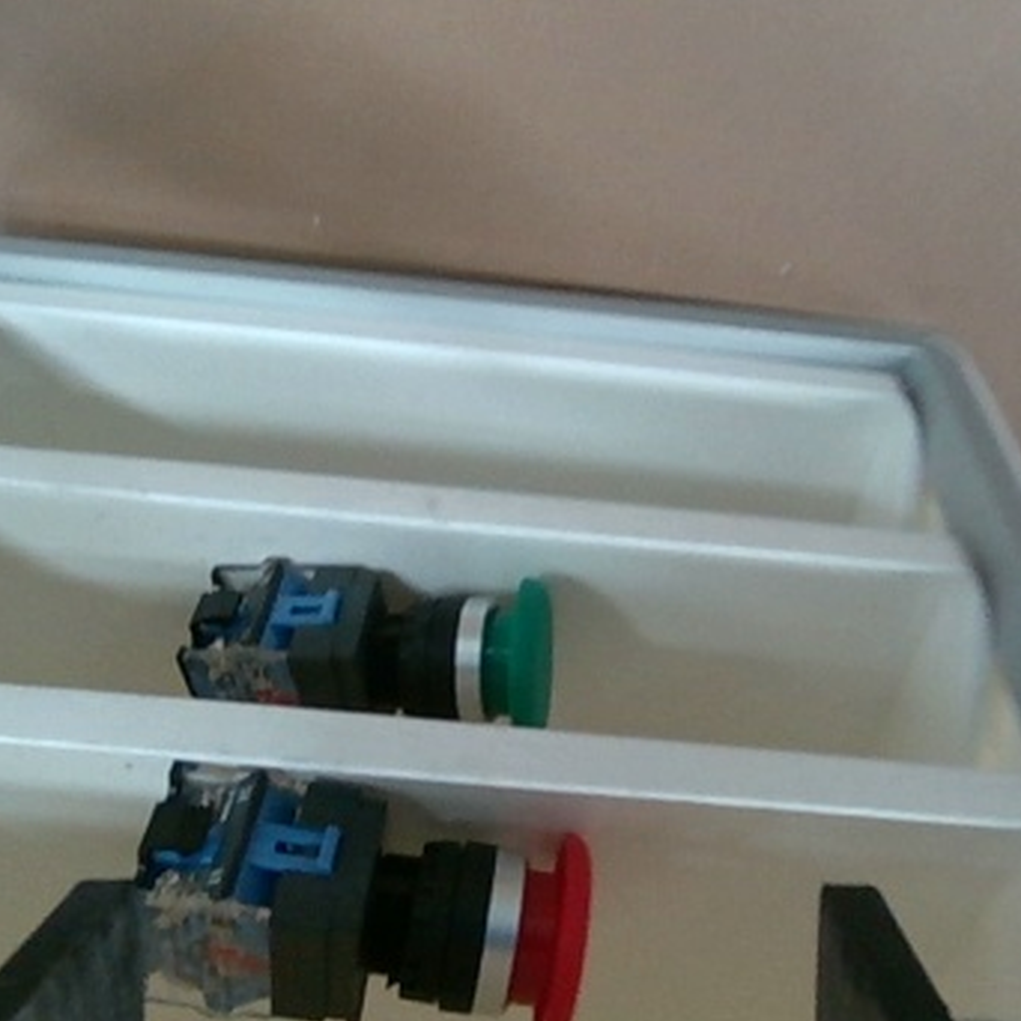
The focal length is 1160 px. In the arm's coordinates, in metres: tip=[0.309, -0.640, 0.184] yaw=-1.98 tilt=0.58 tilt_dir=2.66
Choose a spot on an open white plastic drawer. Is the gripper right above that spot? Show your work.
Open white plastic drawer: at (485, 425)
Going straight down, the gripper lands at: (542, 331)
Gap right in the image ≈ -0.015 m
Gap up in the image ≈ -0.025 m
Image right, in the arm's axes = (cos(yaw), sin(yaw)) = (cos(-1.98), sin(-1.98)) = (-0.398, -0.917)
Image up, in the arm's axes = (-sin(yaw), cos(yaw)) = (0.917, -0.398)
Move = gap right × image right + gap up × image up = -0.015 × (-0.398, -0.917) + (-0.025) × (0.917, -0.398) = (-0.017, 0.024) m
Target = tip + move = (0.309, -0.640) + (-0.017, 0.024) = (0.292, -0.616) m
Length of the move = √((-0.017)² + 0.024²) = 0.029 m
Lined up (within 0.02 m)? 0.029 ≥ 0.02, so no
